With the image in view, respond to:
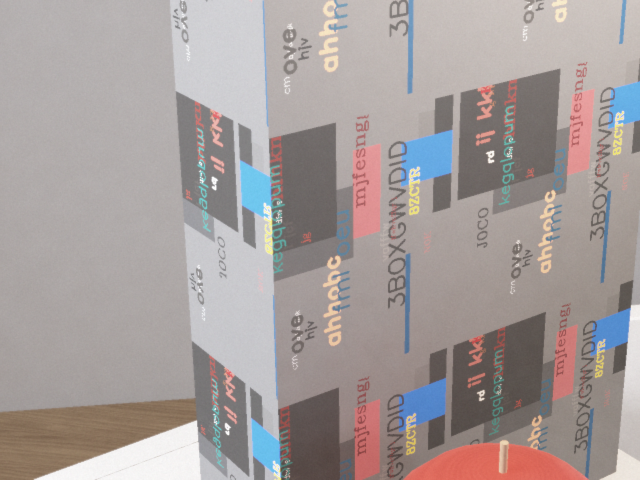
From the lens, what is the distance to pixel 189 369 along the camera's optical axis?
3.238 metres

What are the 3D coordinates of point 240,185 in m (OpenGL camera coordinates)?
(-0.024, 0.017, -0.400)

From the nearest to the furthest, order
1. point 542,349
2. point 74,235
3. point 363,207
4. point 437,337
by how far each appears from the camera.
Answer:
point 363,207 < point 437,337 < point 542,349 < point 74,235

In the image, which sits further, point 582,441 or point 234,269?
point 582,441

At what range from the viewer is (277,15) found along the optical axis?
14.43 inches

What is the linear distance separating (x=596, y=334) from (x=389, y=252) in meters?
0.114

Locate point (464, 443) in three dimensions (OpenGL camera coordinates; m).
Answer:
(0.052, -0.073, -0.473)

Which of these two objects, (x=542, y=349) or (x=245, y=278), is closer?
(x=245, y=278)

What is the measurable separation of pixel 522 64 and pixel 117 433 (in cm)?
280.7

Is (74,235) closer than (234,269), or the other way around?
(234,269)

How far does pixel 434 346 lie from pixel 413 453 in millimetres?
41

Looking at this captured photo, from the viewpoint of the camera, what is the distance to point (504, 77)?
42.3 centimetres

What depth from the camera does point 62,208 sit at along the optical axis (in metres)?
3.031

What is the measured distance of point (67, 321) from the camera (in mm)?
3149

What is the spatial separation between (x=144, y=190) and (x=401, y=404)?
262.9 centimetres

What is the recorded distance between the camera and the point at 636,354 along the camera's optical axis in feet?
2.174

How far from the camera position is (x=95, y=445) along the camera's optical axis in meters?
3.086

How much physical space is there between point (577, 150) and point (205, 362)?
14.7 cm

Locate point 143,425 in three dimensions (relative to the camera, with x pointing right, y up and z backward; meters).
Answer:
(-0.423, -0.444, -3.162)

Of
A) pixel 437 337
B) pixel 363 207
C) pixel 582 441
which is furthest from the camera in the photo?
pixel 582 441

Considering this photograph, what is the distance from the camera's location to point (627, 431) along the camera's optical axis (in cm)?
68.1

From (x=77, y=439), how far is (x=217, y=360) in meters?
2.753

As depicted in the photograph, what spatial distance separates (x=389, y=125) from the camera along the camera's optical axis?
0.403 meters
